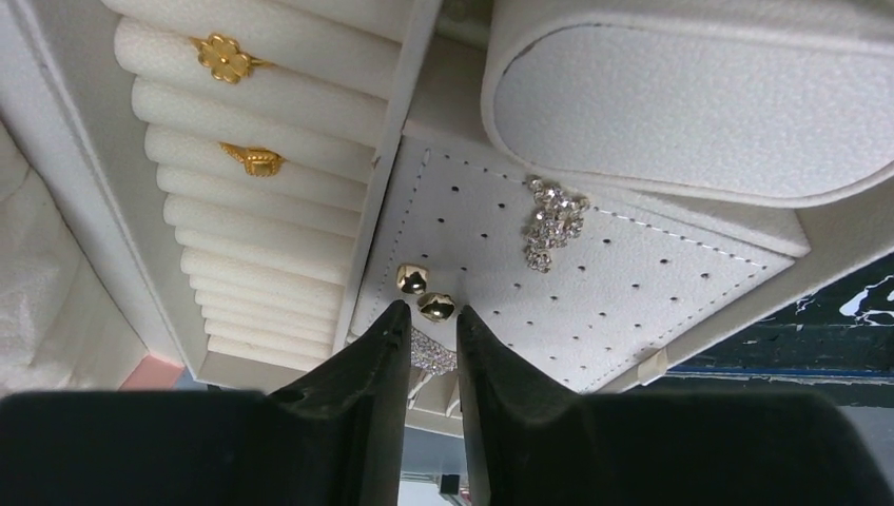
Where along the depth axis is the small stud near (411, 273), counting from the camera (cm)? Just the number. 13.7
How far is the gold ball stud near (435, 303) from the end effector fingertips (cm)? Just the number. 0.6
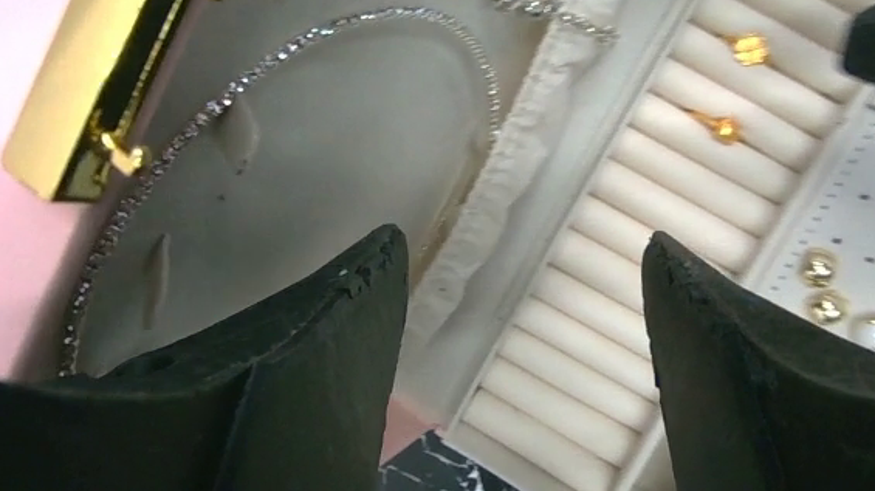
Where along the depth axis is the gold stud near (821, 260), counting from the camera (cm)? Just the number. 21.5
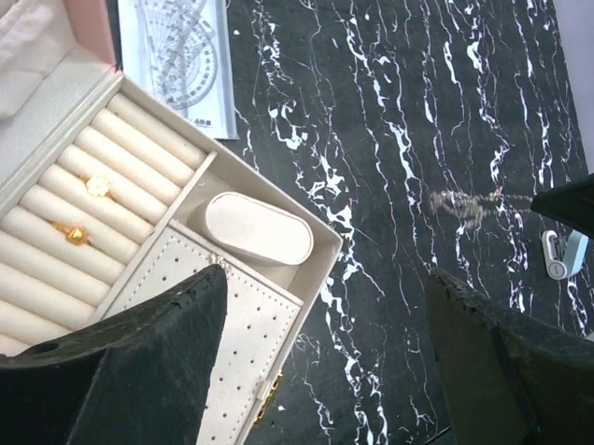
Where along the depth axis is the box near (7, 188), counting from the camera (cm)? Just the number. 18.7
